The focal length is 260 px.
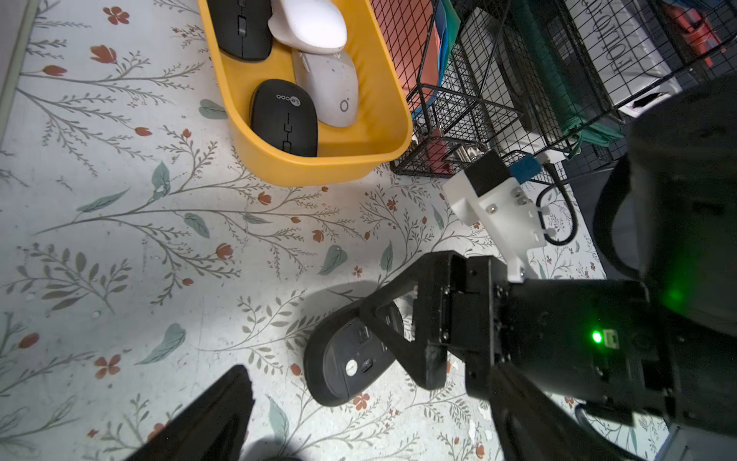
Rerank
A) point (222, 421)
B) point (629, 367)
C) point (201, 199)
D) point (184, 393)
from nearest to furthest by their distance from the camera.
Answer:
point (222, 421) < point (629, 367) < point (184, 393) < point (201, 199)

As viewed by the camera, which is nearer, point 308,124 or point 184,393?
point 184,393

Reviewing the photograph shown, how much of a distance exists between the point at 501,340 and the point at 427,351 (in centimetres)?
3.6

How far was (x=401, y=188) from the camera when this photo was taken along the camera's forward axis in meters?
0.308

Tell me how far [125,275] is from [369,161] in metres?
0.183

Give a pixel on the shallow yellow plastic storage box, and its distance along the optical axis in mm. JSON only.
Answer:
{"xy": [398, 119], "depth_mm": 248}

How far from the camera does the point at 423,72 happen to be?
0.879ft

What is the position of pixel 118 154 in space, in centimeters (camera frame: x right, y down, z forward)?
(-17.9, -5.1, 18.5)

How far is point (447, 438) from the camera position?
242 millimetres

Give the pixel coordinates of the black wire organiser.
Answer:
[458, 100]

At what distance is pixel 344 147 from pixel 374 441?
0.842ft

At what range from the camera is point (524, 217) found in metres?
0.170

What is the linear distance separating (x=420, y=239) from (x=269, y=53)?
237mm

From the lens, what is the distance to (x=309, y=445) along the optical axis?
7.45 inches

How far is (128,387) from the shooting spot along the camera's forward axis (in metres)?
0.154

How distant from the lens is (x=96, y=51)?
7.72 inches

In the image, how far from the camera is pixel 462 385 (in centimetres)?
26.8

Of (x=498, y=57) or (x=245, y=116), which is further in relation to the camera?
(x=498, y=57)

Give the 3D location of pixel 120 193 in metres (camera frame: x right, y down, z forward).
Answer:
(-0.172, -0.024, 0.179)
